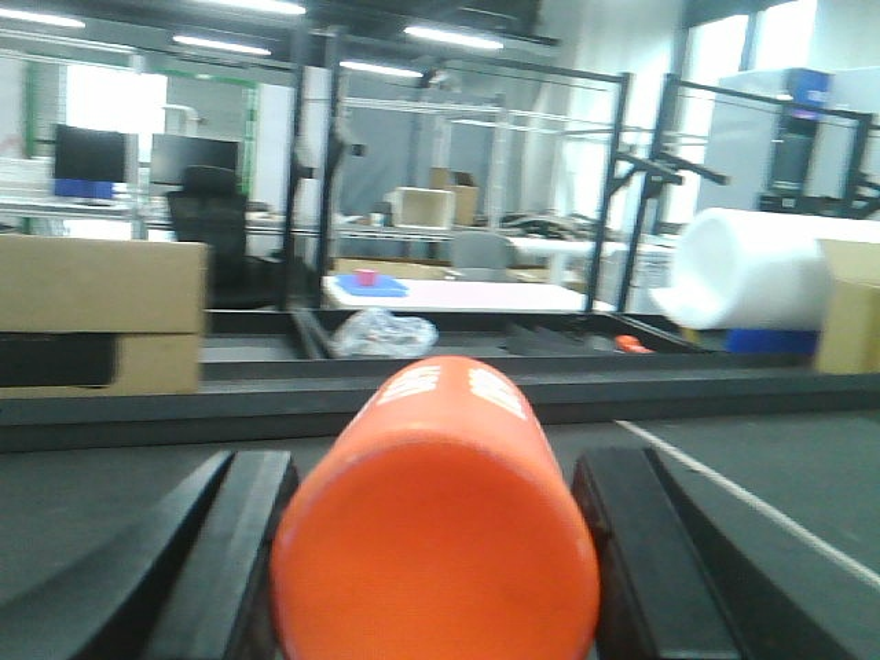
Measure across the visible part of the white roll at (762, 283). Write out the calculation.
True size ≈ 28.8 cm
Edge pixels: (759, 329), (769, 213)
Apparent size = √((769 − 759)² + (329 − 213)²) = 116 px
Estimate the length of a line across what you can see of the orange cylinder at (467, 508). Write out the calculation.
True size ≈ 4.3 cm
Edge pixels: (288, 508), (578, 508)
Apparent size = 578 − 288 = 290 px
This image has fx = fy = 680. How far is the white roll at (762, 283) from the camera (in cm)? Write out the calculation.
Distance from the camera = focal length × true size / apparent size = 680 × 28.8 / 116 = 168.8 cm
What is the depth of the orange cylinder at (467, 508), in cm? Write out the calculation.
Distance from the camera = focal length × true size / apparent size = 680 × 4.3 / 290 = 10.1 cm
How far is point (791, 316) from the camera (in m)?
1.68
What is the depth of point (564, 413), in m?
1.13
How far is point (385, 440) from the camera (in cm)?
10.5
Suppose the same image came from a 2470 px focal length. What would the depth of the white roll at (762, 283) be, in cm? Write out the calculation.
Distance from the camera = focal length × true size / apparent size = 2470 × 28.8 / 116 = 613.2 cm
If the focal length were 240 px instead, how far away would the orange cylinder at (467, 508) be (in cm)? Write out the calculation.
Distance from the camera = focal length × true size / apparent size = 240 × 4.3 / 290 = 3.6 cm
